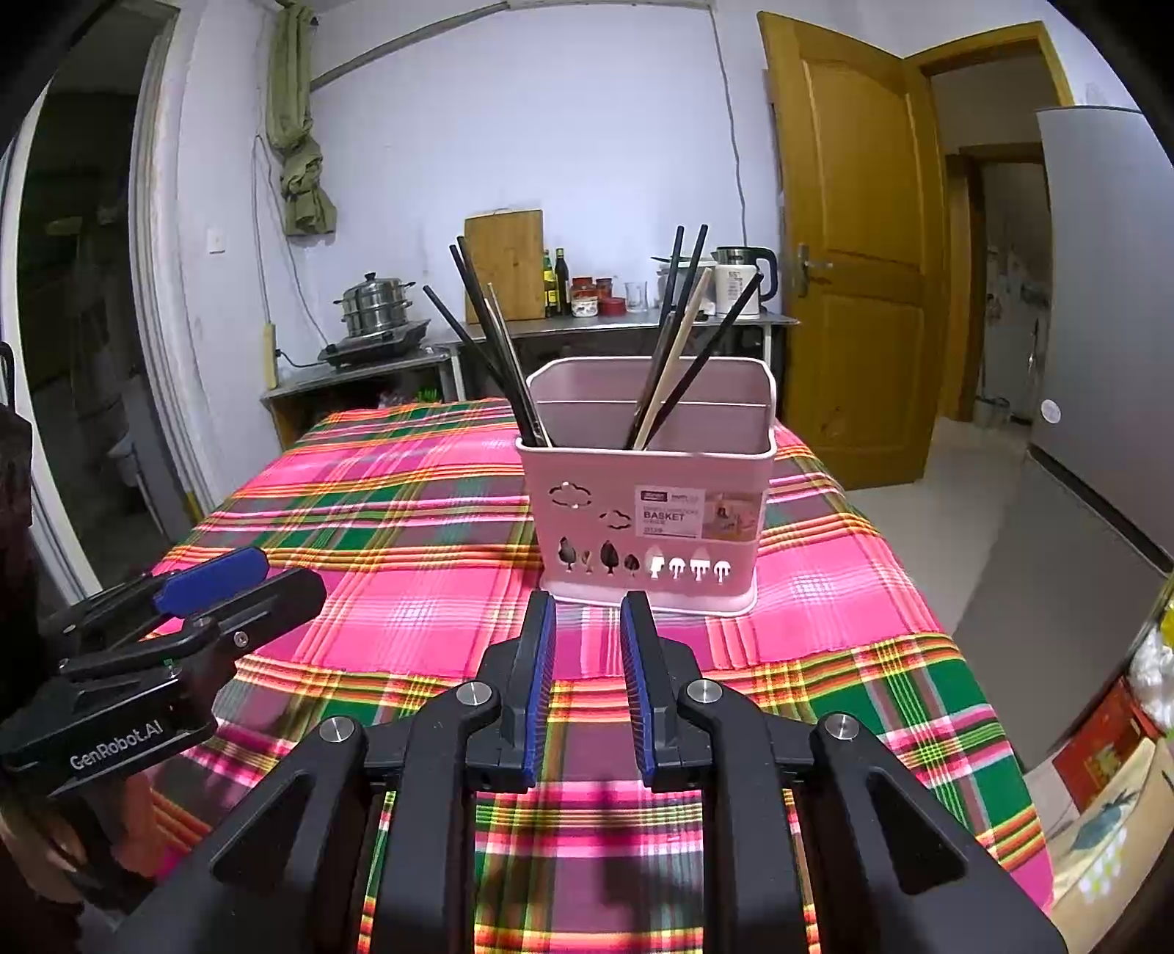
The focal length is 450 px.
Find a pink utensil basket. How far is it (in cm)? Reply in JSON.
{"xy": [666, 521], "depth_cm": 25.1}
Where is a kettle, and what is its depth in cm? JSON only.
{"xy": [735, 269], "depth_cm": 120.1}
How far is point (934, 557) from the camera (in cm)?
126.3
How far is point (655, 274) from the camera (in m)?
1.606
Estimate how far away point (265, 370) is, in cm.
126.5
